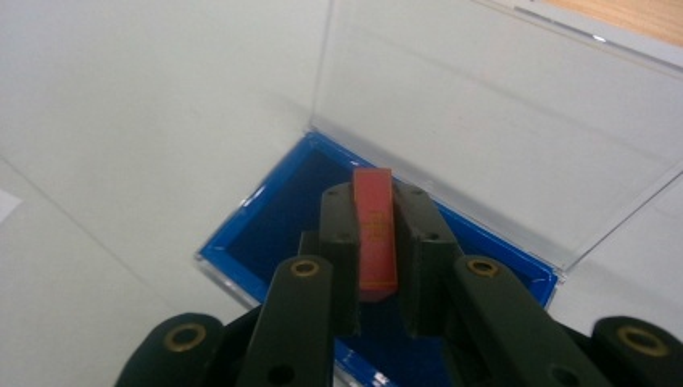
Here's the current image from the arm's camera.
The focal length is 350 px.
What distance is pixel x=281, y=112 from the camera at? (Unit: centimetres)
21.0 centimetres
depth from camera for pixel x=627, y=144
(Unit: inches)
7.6 inches
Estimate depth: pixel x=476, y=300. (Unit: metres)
0.061 metres
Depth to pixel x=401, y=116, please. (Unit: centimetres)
20.6 centimetres
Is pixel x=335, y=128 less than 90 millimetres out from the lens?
No
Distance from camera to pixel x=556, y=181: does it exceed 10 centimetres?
Yes
